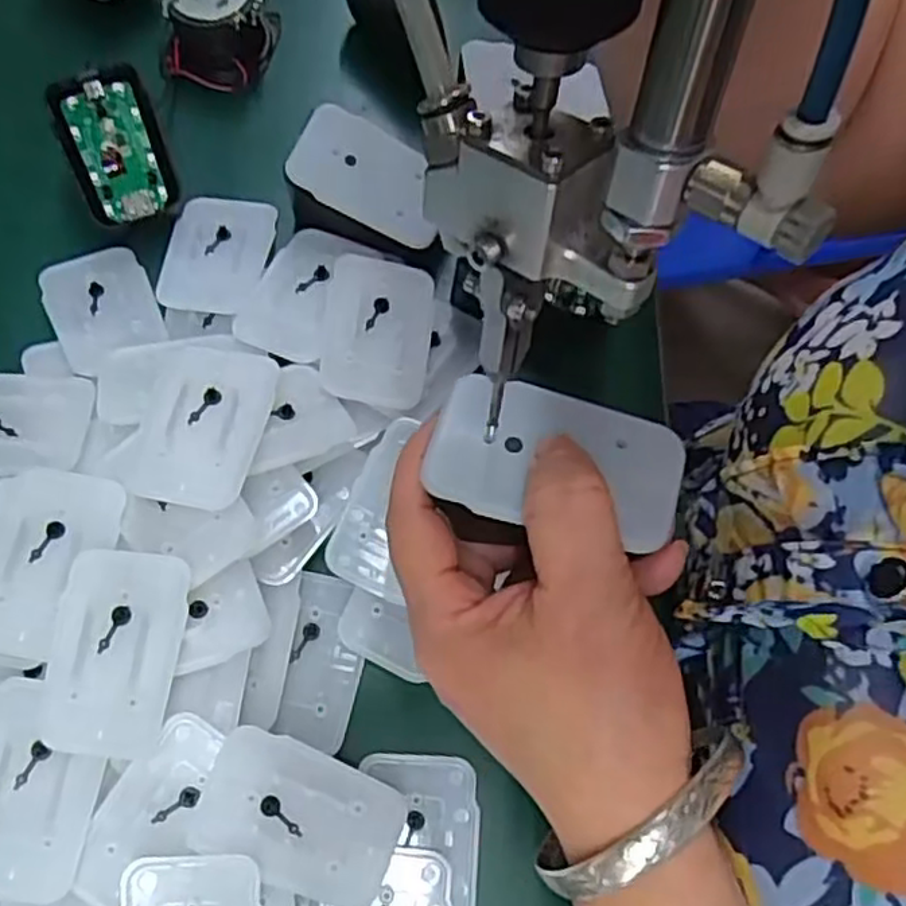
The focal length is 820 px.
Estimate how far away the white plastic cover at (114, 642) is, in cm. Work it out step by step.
Edge pixels: (137, 552), (95, 756)
Actual size ~ 7.3 cm
Apparent size = sqrt((137 - 95)**2 + (756 - 552)**2) = 208 px
Distance = focal length * actual size / apparent size = 820 * 7.3 / 208 = 28.8 cm
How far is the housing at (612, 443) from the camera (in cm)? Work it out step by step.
Edge pixels: (433, 429), (677, 504)
Actual size ~ 7.3 cm
Apparent size = sqrt((677 - 433)**2 + (504 - 429)**2) = 255 px
Distance = focal length * actual size / apparent size = 820 * 7.3 / 255 = 23.5 cm
